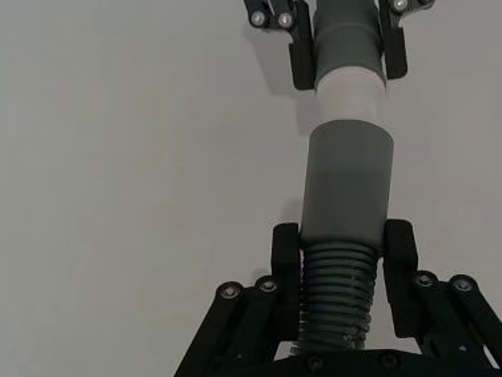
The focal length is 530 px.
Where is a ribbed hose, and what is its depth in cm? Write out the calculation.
Position in the image: (338, 269)
Edge pixels: (302, 295), (371, 302)
Span in pixels = sqrt((371 - 302)^2 + (302 - 295)^2) = 69 px
Actual span: about 2.1 cm
Depth = focal length * actual span / span in pixels = 530 * 2.1 / 69 = 16.1 cm
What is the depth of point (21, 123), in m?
0.22
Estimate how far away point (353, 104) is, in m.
0.17
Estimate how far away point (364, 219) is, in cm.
16.2
